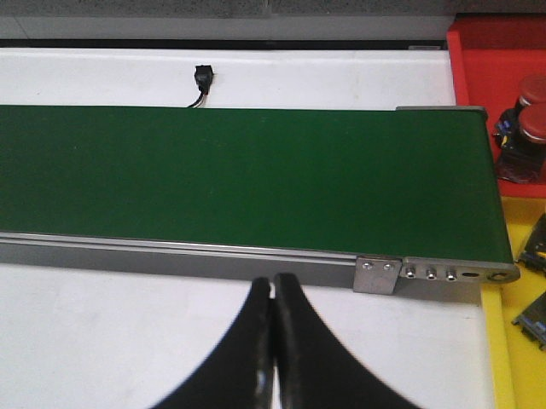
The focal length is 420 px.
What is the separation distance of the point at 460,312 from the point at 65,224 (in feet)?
1.113

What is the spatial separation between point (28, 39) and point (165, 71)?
0.233 meters

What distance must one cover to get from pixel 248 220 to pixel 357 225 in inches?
3.40

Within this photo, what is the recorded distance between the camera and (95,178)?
1.254 ft

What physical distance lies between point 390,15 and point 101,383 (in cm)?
48.3

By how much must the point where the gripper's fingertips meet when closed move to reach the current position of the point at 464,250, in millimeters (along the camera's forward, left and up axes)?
(191, -138, -8)

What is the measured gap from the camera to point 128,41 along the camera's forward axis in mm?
593

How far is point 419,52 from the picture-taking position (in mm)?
528

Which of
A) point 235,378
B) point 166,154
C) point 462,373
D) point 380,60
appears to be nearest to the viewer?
point 235,378

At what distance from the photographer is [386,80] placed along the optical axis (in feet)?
1.662

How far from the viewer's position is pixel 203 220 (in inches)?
13.60

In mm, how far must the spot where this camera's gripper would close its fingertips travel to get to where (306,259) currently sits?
210

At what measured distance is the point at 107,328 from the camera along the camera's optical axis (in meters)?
0.377

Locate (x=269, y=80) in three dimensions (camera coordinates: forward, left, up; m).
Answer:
(0.529, 0.002, 0.144)

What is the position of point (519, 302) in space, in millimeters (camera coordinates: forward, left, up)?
(348, -204, -89)

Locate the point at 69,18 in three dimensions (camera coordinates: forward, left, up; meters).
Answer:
(0.569, 0.270, 0.237)

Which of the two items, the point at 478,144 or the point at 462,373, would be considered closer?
the point at 462,373

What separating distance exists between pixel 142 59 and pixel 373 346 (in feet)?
1.534

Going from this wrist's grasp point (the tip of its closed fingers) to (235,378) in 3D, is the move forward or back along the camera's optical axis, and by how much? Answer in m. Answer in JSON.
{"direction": "back", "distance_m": 0.049}

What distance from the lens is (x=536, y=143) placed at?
0.359 metres

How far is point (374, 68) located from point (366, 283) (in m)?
0.290

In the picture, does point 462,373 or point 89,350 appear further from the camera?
point 89,350

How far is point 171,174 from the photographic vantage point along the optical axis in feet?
1.230

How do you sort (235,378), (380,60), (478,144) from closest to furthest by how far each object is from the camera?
(235,378), (478,144), (380,60)

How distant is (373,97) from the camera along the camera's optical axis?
0.494 m

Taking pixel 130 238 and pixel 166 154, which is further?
pixel 166 154

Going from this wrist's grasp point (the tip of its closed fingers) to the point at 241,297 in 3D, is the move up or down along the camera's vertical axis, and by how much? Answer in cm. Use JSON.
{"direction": "down", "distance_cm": 6.1}
